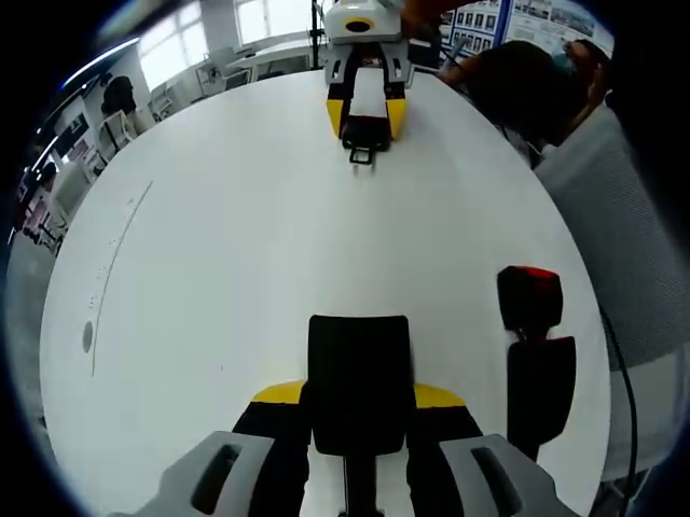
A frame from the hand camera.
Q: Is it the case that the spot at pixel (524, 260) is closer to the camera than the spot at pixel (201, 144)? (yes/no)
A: yes
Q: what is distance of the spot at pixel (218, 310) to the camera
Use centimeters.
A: 14.4
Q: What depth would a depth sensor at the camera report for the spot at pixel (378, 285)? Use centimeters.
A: 15.2
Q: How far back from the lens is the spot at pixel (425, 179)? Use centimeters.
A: 19.9
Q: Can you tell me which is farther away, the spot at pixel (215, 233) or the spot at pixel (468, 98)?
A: spot at pixel (468, 98)
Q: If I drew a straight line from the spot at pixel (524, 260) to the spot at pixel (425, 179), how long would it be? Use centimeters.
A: 12.0
